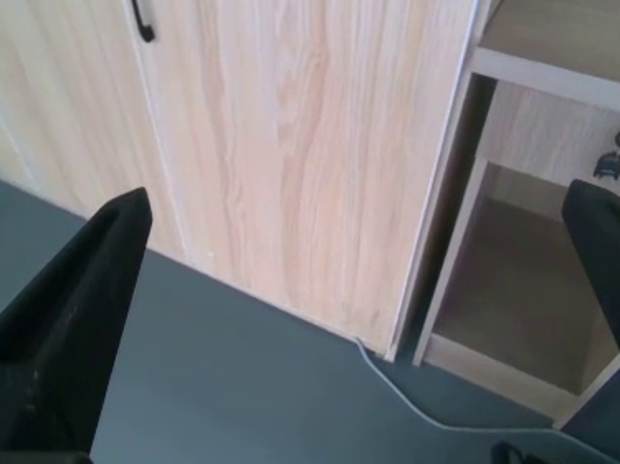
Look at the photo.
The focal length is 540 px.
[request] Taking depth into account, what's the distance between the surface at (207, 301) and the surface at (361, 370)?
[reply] about 343 mm
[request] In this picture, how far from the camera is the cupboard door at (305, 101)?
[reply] about 667 mm
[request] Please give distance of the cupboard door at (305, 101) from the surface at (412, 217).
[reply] about 211 mm
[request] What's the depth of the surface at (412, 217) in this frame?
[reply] about 732 mm
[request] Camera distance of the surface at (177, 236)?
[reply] about 1020 mm
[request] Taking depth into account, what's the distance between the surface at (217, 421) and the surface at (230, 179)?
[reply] about 449 mm
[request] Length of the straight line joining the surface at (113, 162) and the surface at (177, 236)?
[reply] about 179 mm
